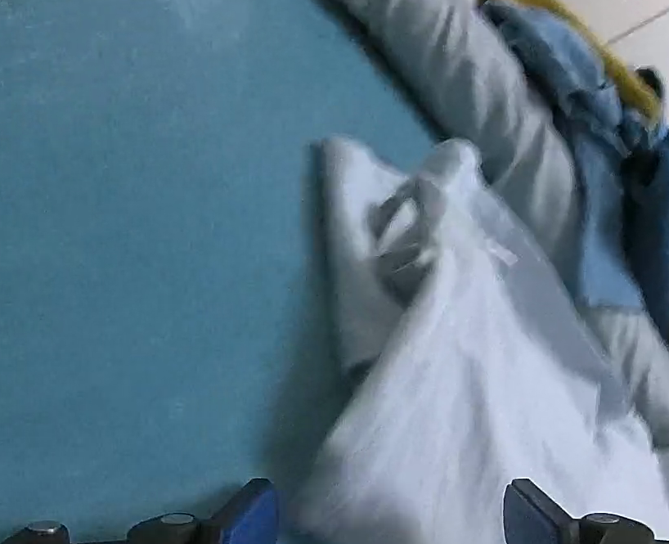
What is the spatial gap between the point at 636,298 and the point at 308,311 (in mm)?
346

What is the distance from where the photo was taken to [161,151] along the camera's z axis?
200 millimetres

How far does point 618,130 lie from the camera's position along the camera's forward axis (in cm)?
43.8

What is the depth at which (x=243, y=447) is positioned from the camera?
16.3 cm

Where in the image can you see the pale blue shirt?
[474,386]

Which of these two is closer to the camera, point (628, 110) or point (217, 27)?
point (217, 27)

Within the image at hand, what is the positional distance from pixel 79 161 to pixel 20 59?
43mm

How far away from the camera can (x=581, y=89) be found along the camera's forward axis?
1.353 ft

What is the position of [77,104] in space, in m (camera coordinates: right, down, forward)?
(-0.083, -0.055, 0.179)

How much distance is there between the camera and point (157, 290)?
0.168 metres

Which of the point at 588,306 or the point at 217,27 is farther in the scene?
the point at 588,306

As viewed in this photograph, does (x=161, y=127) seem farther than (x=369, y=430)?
Yes

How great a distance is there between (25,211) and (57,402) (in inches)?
2.04

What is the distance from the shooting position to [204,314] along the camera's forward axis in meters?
0.179

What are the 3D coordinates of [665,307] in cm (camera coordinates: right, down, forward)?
(28.3, 2.5, 47.0)

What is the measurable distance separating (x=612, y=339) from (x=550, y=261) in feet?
0.287

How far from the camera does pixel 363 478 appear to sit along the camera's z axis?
0.520ft

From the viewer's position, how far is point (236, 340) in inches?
7.21

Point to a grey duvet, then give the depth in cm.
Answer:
[442,18], 38.3 cm
